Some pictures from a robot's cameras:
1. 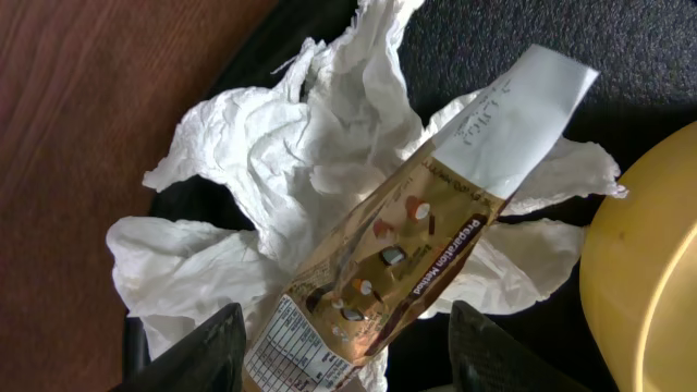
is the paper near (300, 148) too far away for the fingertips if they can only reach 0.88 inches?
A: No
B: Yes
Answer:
B
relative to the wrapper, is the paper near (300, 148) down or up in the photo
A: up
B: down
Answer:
A
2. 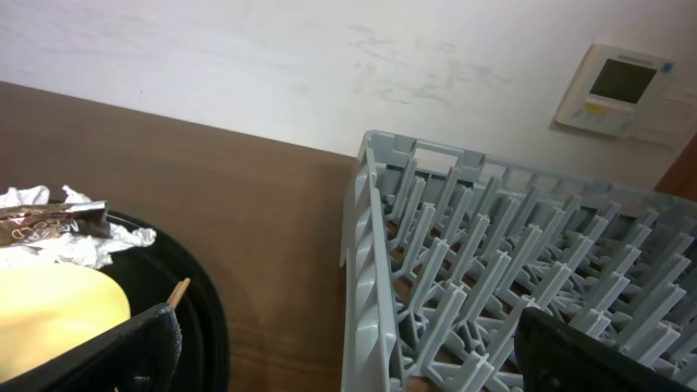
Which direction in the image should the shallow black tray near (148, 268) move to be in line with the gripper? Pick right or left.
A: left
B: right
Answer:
B
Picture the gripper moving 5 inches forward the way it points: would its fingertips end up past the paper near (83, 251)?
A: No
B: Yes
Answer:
A
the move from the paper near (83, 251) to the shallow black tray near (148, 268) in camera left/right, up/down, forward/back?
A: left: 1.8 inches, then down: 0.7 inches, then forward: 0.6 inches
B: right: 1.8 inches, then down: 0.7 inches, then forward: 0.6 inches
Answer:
B
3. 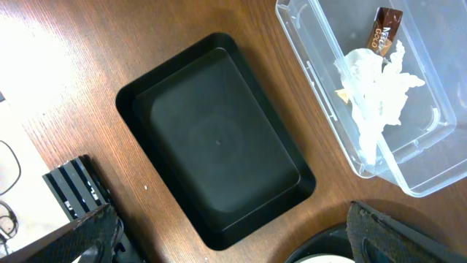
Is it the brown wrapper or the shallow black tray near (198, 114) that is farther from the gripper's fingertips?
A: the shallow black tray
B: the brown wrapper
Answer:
B
